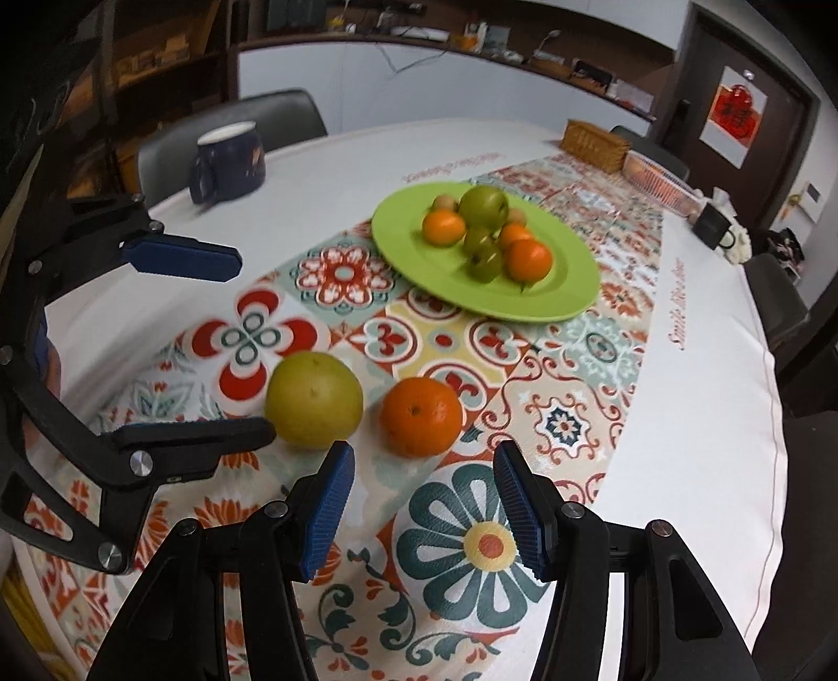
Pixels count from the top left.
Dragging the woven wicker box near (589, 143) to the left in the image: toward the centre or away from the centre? Toward the centre
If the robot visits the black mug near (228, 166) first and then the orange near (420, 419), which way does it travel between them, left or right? Right
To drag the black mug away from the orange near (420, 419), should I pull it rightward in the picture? No
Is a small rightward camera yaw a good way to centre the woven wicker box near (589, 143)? Yes
